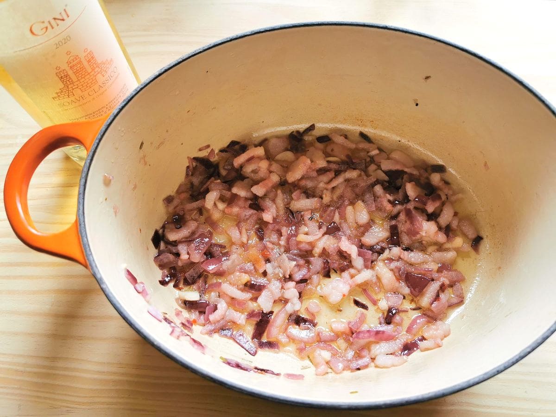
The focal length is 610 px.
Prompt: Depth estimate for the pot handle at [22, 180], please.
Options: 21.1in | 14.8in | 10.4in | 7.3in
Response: 14.8in

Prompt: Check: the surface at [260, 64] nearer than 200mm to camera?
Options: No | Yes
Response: No

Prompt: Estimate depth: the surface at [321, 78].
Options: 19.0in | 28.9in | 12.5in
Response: 19.0in

